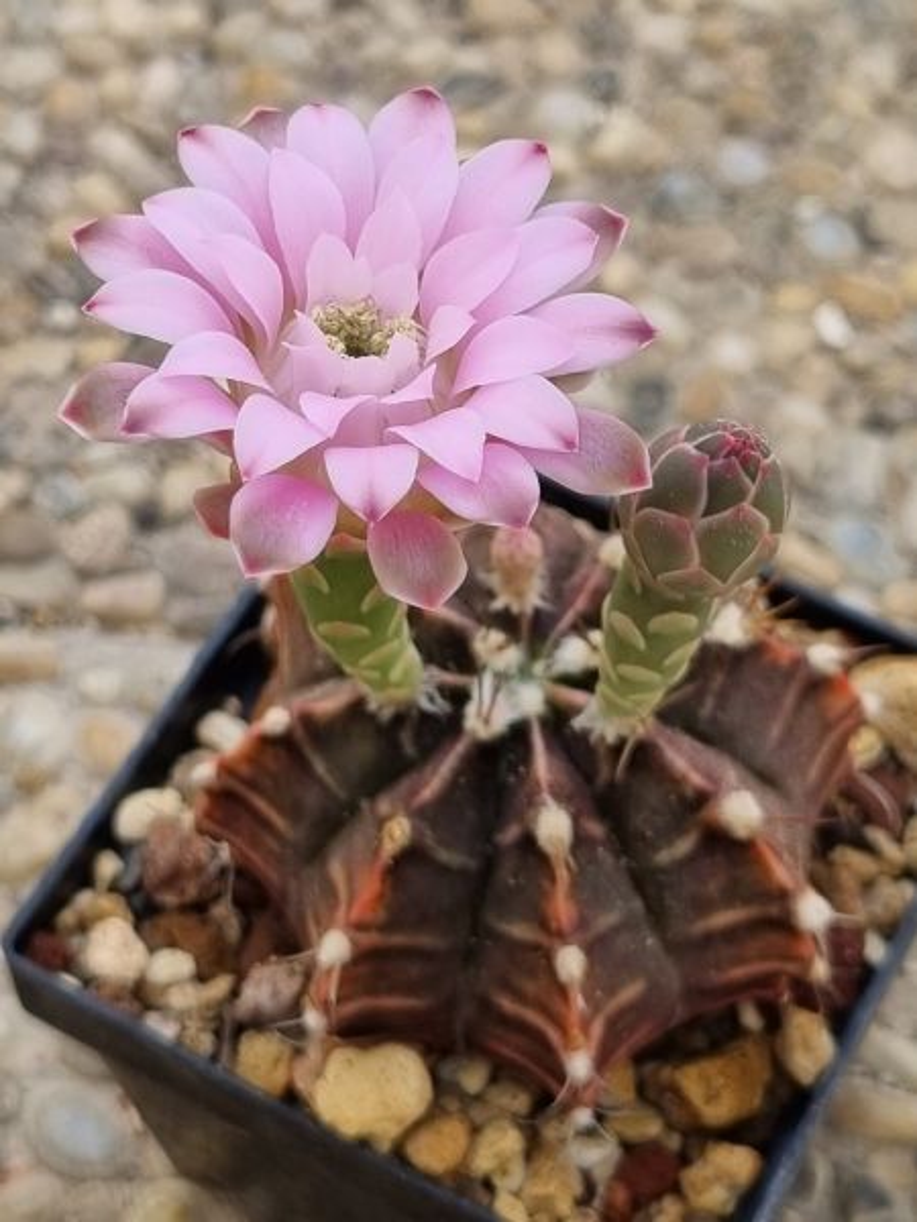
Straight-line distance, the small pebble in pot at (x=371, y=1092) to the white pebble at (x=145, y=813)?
4.0 centimetres
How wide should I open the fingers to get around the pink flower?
4.0 centimetres
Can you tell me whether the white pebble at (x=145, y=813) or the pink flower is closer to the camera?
The pink flower
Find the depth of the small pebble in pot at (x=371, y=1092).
25.3 centimetres
